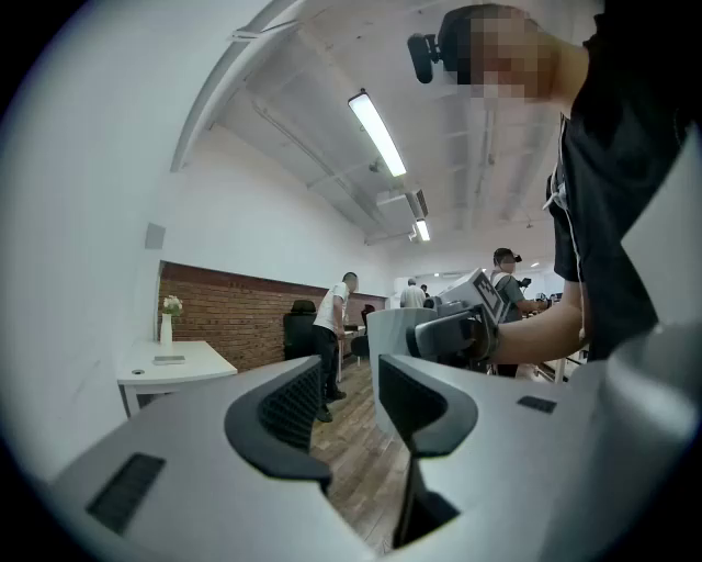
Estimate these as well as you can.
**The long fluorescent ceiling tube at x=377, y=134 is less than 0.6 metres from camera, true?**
no

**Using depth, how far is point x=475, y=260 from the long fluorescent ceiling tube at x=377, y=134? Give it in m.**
approx. 4.34 metres

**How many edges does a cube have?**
A cube has 12 edges.

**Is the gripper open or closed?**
The gripper is open, with a gap between its two black jaws.

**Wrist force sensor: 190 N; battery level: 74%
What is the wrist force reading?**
190 N

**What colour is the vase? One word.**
White

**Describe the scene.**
This is a fisheye view of a bright indoor workspace with white walls, a section of brick and a wood-look floor. A person in dark clothes with a device on their head stands close by on the right, and several other people are further back. A table with a vase of flowers stands on the left.

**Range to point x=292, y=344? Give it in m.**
approx. 2.00 metres

